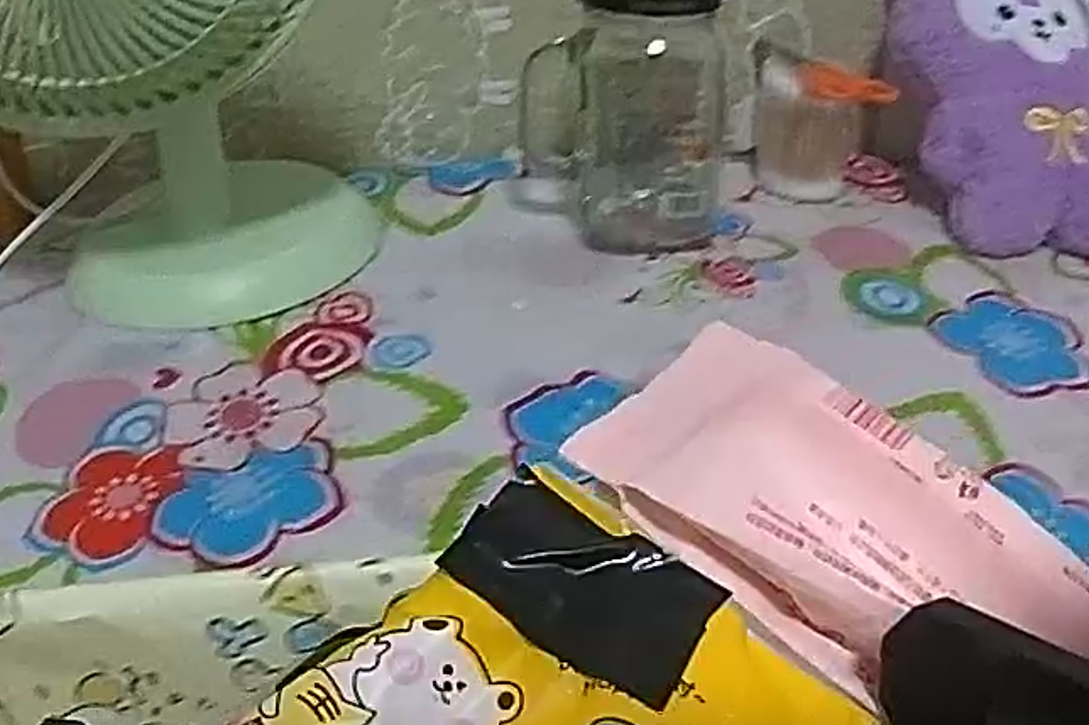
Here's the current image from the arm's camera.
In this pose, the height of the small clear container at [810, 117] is 78 mm.
